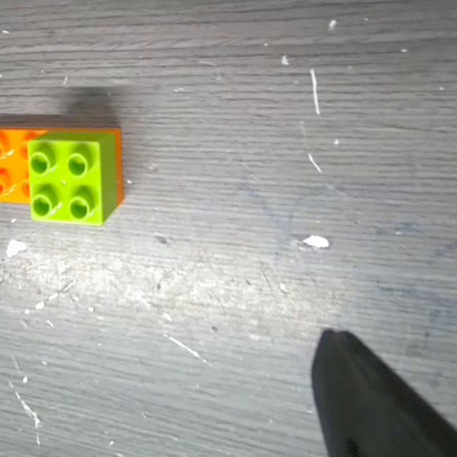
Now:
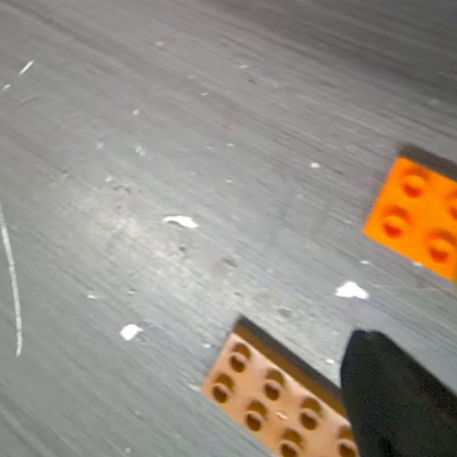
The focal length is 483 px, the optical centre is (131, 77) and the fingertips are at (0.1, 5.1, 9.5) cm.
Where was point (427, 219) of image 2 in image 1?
[17, 166]
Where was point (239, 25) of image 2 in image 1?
out of view
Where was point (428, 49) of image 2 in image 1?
out of view
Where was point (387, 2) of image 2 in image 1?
out of view
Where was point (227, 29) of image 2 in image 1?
out of view
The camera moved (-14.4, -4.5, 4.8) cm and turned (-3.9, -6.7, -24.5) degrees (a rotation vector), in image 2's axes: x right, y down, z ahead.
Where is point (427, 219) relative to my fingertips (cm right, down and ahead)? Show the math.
In image 1: (17, 166)
Lens distortion: small
Corrected for the turn = (17, 166) rotated by (3.9, 6.7, 24.5) degrees = (55, 90)
Disparity in x = 55 - 427 = -372 px
Pixels from centre = 55 - 131 = -76 px
Depth = (focal length * move right - pixels from centre * move ahead) / disparity = (483 * (-14.4) - (-76) * 4.8) / (-372) = (-6955.2 - (-364.8)) / (-372) = -6590.4 / (-372) = 17.7 cm
Right of the camera ≈ 10.9 cm
Down from the camera ≈ 4.8 cm
Offset = (right, down, depth) - fingertips = (10.9, 4.8, 17.7) - (0.1, 5.1, 9.5) = (10.8, -0.3, 8.2) cm
Between the fingers? no
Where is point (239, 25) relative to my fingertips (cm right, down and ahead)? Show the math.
In image 1: out of view, so can't triangulate
Estimated depth ≈ 21.8 cm
Right of the camera = (x - centre x) * depth / focal length = (239 - 131) * 21.8 / 483 = 4.9 cm
Down from the camera = (y - centre y) * depth / focal length = (25 - 77) * 21.8 / 483 = -2.3 cm
Offset = (right, down, depth) - fingertips = (4.9, -2.3, 21.8) - (0.1, 5.1, 9.5) = (4.8, -7.4, 12.3) cm
Between the fingers? no
